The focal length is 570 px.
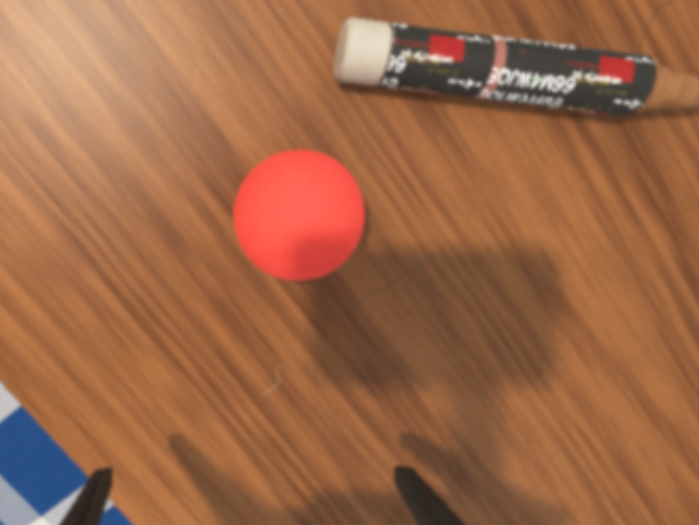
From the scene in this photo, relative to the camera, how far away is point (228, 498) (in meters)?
0.211

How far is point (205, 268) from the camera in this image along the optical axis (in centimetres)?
19.3

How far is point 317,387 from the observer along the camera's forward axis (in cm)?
21.1

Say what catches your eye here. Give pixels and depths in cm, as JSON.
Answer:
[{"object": "ball", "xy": [298, 215], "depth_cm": 15.8}, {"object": "marker", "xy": [519, 71], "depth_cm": 18.8}]

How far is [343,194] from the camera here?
0.164 m

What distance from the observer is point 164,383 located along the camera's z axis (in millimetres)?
197

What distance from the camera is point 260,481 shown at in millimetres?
212

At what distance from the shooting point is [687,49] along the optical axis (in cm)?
21.8

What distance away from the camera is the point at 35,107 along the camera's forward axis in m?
0.170
